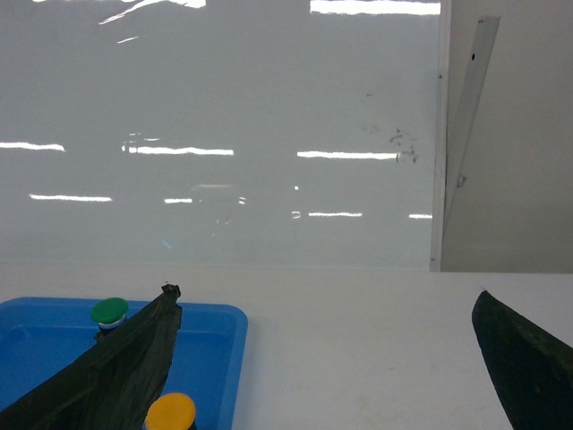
How far must the jaws travel forward to reach the level of the yellow button at (170, 410)?
[1] 3 cm [2] 9 cm [3] 5 cm [4] 18 cm
Answer: [2]
Forward gap along the approach axis between gripper tips and the box at (215, 358)?
[1] 21 cm [2] 5 cm [3] 11 cm [4] 3 cm
Answer: [1]
Needed: the hand-frame displacement taking the fingertips to the green button at (109, 310).
[1] left 21 cm; up 20 cm; forward 20 cm [2] right 21 cm; up 20 cm; forward 20 cm [3] left 21 cm; down 20 cm; forward 20 cm [4] right 21 cm; down 20 cm; forward 20 cm
Answer: [3]
